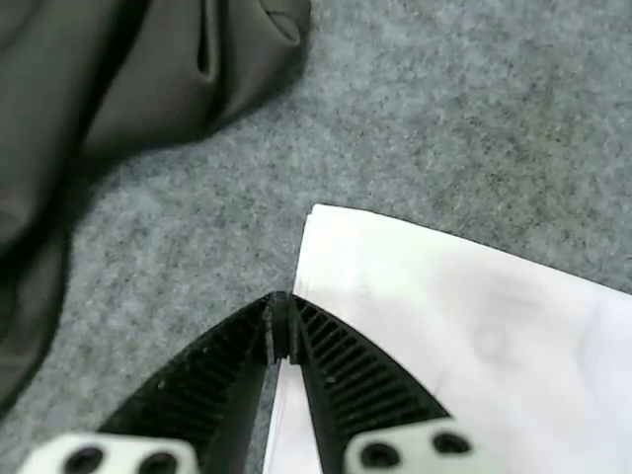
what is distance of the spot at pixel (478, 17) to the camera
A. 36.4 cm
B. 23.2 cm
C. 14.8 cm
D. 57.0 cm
C
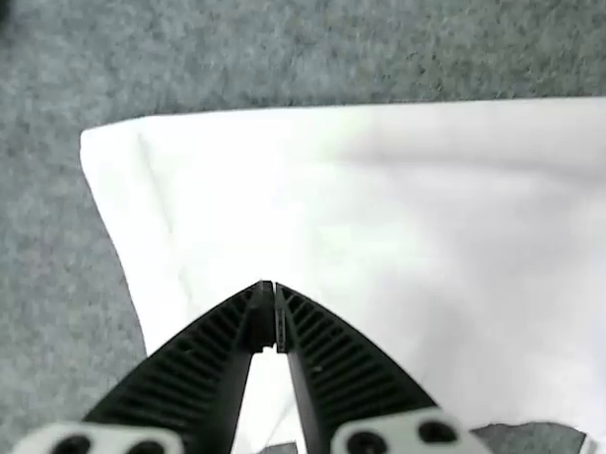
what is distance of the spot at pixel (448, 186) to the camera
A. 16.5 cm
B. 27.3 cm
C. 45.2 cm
A
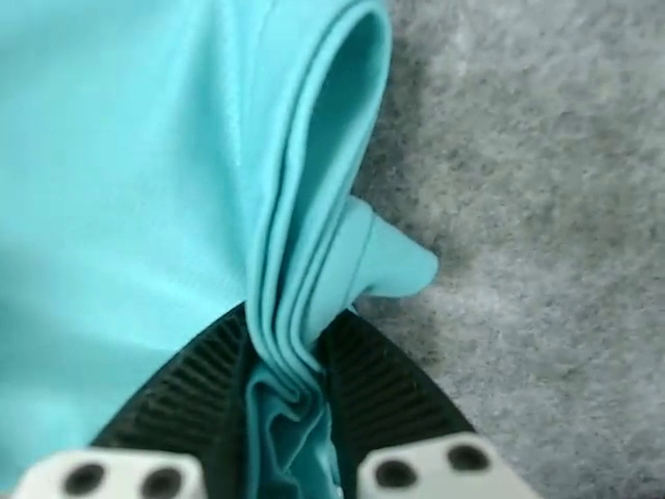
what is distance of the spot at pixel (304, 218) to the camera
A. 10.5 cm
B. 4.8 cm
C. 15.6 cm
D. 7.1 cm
A
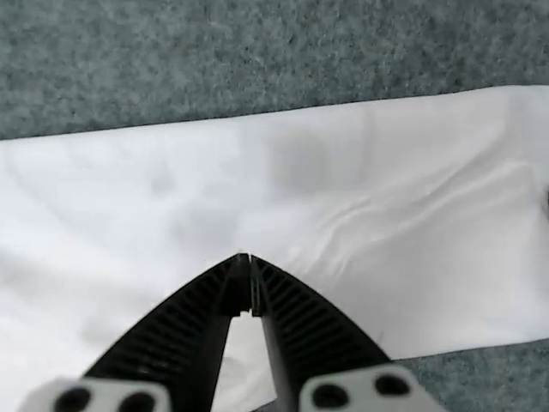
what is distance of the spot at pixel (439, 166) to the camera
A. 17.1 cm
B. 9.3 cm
A
